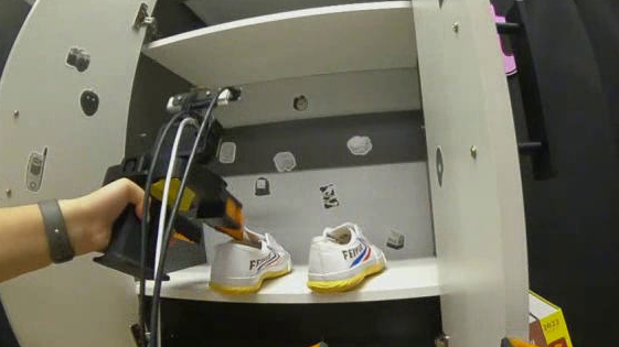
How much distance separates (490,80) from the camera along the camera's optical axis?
0.567ft

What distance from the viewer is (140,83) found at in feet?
1.890

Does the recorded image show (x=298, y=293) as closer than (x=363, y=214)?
Yes

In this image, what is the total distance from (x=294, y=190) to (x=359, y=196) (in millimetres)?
134

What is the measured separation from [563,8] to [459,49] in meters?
1.063

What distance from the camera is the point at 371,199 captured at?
26.69 inches

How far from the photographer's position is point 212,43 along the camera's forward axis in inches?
22.45

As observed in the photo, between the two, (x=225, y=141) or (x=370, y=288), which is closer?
(x=370, y=288)

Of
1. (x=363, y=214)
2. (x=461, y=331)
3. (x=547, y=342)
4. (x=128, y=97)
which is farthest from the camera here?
(x=363, y=214)

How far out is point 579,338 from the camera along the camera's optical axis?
66.1 cm

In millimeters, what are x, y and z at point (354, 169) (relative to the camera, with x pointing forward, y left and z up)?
(693, -89, 10)

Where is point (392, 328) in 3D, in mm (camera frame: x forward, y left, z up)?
(652, -154, -368)

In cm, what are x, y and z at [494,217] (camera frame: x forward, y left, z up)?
(17.1, -10.0, -2.8)

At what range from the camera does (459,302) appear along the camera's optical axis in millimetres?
280

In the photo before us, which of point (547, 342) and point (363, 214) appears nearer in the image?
point (547, 342)

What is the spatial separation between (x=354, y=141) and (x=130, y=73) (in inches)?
18.02

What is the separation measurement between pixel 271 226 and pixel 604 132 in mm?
935

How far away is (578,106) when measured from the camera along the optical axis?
0.766 metres

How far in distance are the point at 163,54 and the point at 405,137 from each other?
51.2 centimetres

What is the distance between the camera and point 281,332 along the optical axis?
2.323 feet

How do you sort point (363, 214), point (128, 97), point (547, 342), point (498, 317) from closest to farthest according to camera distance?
point (498, 317), point (547, 342), point (128, 97), point (363, 214)

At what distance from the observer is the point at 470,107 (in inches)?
8.08

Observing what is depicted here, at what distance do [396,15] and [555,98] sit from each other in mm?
633
